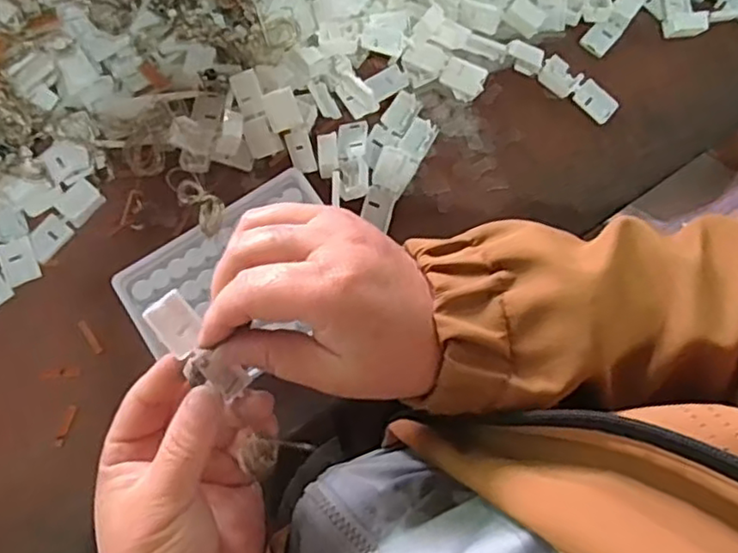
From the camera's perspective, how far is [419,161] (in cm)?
41.2

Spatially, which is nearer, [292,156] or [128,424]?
[128,424]

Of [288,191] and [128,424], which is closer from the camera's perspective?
[128,424]

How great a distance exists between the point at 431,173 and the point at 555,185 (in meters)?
0.082

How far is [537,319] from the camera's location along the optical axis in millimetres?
276

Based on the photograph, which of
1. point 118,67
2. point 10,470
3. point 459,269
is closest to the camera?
point 459,269

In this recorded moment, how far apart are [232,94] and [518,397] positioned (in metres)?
0.255

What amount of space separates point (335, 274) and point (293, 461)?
235 mm

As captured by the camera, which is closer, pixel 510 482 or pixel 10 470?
pixel 510 482

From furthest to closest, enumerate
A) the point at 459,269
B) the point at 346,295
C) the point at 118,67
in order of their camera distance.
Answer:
the point at 118,67 > the point at 459,269 > the point at 346,295

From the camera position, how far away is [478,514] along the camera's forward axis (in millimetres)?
278

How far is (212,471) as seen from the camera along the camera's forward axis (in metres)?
0.313

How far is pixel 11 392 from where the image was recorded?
36.7cm

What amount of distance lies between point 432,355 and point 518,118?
22.5cm

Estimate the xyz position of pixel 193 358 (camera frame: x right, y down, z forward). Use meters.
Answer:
(-0.078, 0.035, 0.286)

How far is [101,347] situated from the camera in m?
0.375

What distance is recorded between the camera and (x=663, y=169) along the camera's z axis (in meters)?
0.429

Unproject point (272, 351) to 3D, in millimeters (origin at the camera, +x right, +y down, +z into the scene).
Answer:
(-41, 31, 275)

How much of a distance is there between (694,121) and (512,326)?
0.856ft

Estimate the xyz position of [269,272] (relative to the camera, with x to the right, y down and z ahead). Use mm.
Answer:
(-40, -2, 258)

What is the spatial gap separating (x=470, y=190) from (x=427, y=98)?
71 mm

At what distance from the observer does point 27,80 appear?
374mm

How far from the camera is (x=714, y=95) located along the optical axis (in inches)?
17.41
